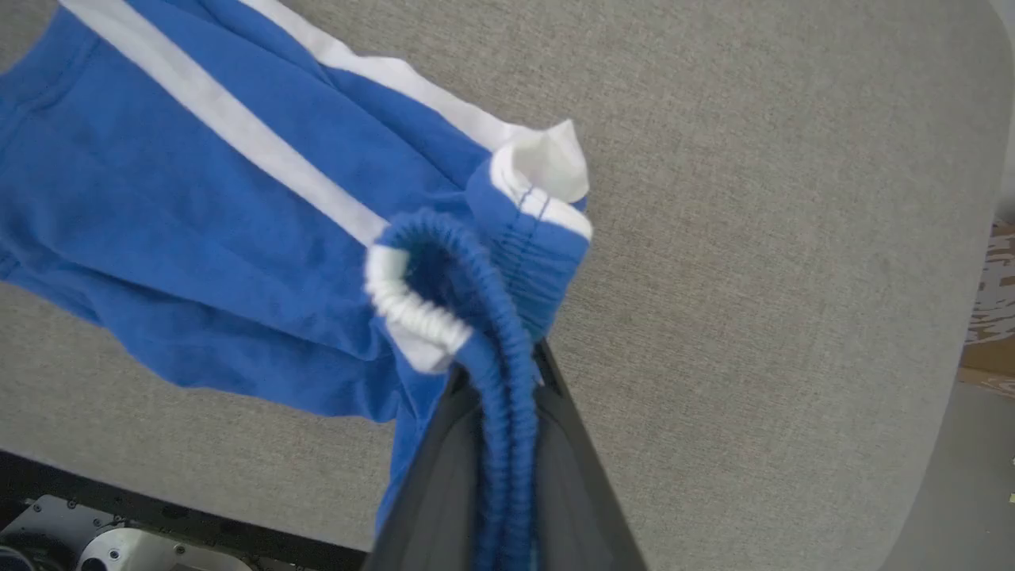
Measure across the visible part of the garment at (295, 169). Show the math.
True size ≈ 14.9 cm
Opposite edges: (163, 377), (367, 57)
Size in pixels = sqrt((367 - 163)^2 + (377 - 57)^2) = 379 px
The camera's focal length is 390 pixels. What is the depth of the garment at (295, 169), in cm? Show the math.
Distance from the camera = focal length * true size / size in pixels = 390 * 14.9 / 379 = 15.3 cm
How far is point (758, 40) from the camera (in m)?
0.21
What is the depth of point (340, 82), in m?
0.15
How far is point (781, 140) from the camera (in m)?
0.21
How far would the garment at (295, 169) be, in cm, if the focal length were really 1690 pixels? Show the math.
Distance from the camera = focal length * true size / size in pixels = 1690 * 14.9 / 379 = 66.4 cm
